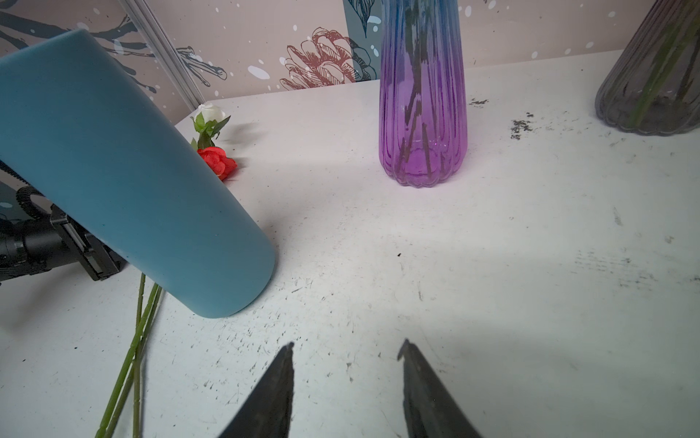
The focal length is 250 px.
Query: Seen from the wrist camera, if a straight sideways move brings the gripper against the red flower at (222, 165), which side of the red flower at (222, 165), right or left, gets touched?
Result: Right
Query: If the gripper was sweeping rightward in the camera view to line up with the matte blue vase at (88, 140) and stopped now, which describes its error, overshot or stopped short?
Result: Overshot
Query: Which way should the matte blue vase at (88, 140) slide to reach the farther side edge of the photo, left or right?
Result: Right
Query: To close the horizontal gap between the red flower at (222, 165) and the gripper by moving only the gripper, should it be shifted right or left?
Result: Left
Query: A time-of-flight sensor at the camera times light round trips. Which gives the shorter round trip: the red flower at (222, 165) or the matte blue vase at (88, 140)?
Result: The matte blue vase
